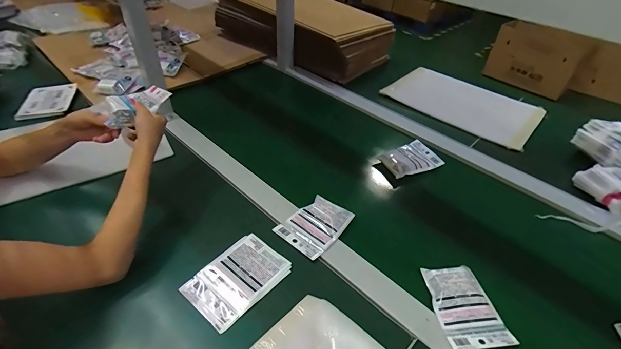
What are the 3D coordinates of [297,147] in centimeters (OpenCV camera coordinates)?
(-3.5, -7.5, 91.6)

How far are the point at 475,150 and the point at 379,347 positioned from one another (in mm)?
574

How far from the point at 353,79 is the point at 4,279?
3.129 ft

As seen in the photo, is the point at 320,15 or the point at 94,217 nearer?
the point at 94,217

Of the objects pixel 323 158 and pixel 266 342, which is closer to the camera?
pixel 266 342

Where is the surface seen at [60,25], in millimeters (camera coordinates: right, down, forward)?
(-911, -542, 1205)

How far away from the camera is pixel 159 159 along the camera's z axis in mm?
726

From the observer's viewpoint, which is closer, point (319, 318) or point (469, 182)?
point (319, 318)

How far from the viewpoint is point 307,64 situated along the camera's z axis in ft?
3.423

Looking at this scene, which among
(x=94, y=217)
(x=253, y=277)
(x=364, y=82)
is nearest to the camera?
(x=253, y=277)

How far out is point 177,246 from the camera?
63.8 centimetres

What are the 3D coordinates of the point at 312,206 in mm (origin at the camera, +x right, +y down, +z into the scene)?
(3, 61, 631)

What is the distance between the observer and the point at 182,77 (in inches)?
40.11

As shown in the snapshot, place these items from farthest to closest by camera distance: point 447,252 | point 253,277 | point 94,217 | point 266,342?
1. point 447,252
2. point 94,217
3. point 253,277
4. point 266,342

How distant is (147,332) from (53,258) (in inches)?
9.21

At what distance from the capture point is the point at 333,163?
3.339ft

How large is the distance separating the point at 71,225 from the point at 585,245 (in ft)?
3.386

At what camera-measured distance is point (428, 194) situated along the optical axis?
75.6 cm

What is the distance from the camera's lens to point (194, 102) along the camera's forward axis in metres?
1.032

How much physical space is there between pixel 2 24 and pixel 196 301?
146.6 cm

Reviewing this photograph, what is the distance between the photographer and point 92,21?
120.2 centimetres

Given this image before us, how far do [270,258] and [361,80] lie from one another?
0.751 meters

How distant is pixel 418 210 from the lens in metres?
0.760
